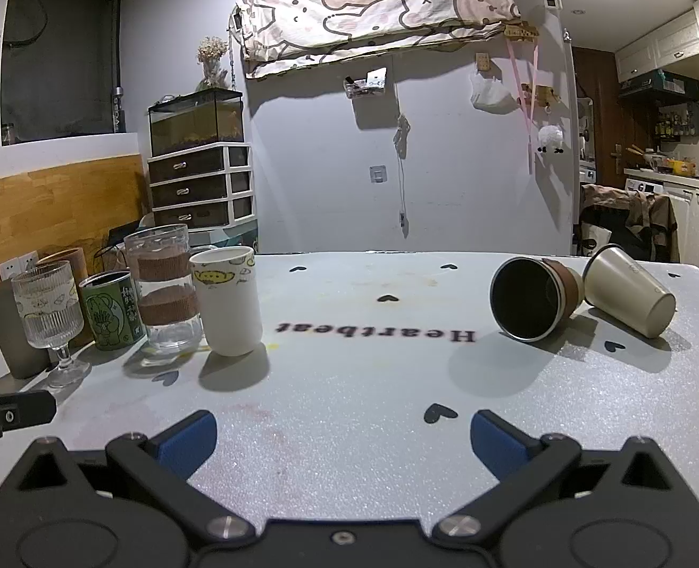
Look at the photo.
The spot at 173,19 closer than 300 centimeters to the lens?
yep

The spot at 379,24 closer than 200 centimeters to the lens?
yep

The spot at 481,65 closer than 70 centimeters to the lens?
nope

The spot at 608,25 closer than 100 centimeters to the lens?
nope

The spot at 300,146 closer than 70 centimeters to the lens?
nope

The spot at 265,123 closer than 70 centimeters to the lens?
nope

